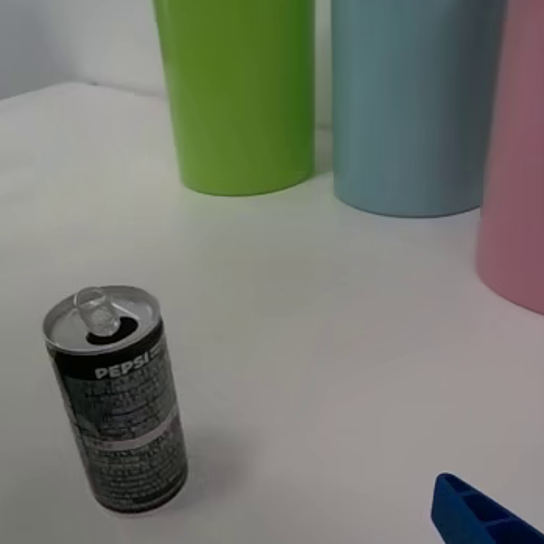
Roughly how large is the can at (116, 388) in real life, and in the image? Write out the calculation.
Physical span ≈ 11.4 cm
Endpoints: (94, 287), (144, 512)
Span in the image = √((144 − 94)² + (512 − 287)²) = 230 px
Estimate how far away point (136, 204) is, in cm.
64.0
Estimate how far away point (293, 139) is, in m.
0.61
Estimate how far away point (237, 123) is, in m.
0.59
